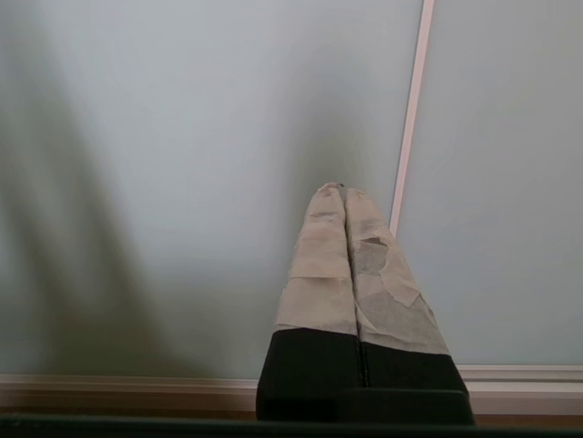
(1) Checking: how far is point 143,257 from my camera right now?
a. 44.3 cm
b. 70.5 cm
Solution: b
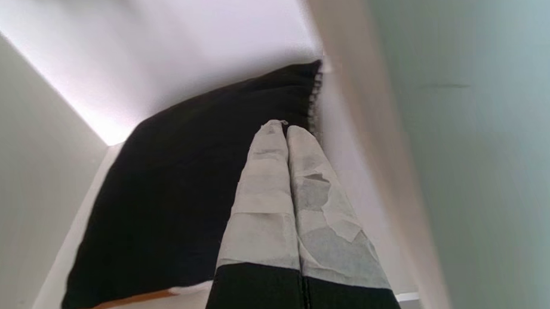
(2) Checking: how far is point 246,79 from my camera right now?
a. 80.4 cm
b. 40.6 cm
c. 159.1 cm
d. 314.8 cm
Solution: a
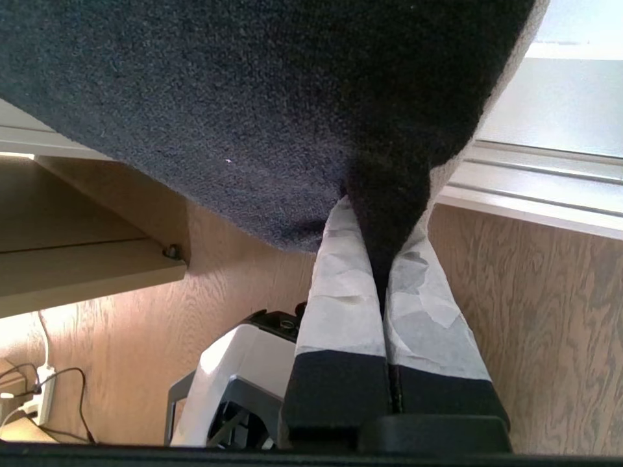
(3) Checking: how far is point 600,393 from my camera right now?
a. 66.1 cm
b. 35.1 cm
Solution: a
